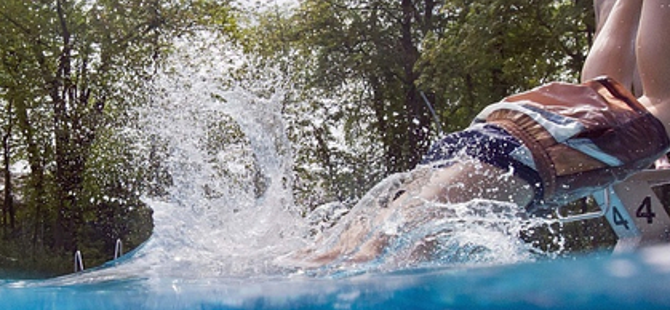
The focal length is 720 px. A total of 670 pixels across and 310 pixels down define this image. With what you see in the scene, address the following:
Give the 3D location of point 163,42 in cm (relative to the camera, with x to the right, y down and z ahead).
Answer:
(-488, -322, 1996)

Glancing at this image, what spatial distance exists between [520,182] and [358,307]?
792 millimetres

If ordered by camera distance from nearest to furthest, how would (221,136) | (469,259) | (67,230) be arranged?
(469,259)
(221,136)
(67,230)

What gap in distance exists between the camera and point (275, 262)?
10.7ft

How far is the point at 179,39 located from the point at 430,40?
25.7ft

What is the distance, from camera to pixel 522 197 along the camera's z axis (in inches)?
112

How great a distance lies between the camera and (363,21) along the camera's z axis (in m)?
20.8

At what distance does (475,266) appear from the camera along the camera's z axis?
8.91ft

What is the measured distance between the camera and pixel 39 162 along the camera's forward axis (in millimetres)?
19283

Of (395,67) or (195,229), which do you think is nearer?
(195,229)

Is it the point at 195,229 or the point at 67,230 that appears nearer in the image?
the point at 195,229

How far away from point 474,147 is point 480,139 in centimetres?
4

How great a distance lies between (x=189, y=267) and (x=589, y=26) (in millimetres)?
11555

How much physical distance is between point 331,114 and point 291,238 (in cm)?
1706

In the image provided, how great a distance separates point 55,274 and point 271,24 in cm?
958

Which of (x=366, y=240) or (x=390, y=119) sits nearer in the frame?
(x=366, y=240)

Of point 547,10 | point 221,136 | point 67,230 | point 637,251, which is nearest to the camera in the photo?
point 637,251

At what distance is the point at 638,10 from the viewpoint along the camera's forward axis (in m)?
3.44

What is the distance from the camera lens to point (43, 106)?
61.9 feet

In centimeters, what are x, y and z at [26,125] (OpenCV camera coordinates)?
(-854, -83, 1890)

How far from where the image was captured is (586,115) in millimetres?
2735

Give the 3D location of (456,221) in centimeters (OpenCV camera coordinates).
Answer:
(46, 26, 284)

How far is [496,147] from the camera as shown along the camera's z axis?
111 inches
